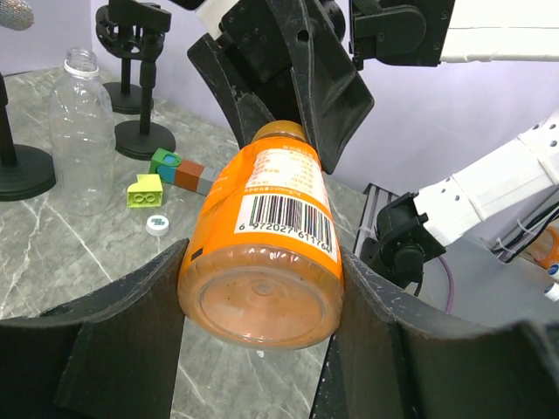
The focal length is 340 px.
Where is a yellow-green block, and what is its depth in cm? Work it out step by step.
Location: (146, 192)
Edges: (127, 190), (162, 190)
Apparent size = 162 - 127 = 35 px
Physical size ≈ 4.7 cm
Distance from the camera = focal length × physical size / apparent size = 340 × 4.7 / 35 = 45.7 cm
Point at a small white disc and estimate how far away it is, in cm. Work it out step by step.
Location: (157, 225)
Edges: (146, 222), (169, 228)
Apparent size = √((169 - 146)² + (228 - 222)²) = 24 px
Physical size ≈ 3.1 cm
Distance from the camera = focal length × physical size / apparent size = 340 × 3.1 / 24 = 43.9 cm
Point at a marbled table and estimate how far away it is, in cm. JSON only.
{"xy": [52, 262], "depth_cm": 39.1}
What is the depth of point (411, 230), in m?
0.406
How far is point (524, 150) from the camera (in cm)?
35.4
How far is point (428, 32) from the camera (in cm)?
25.7
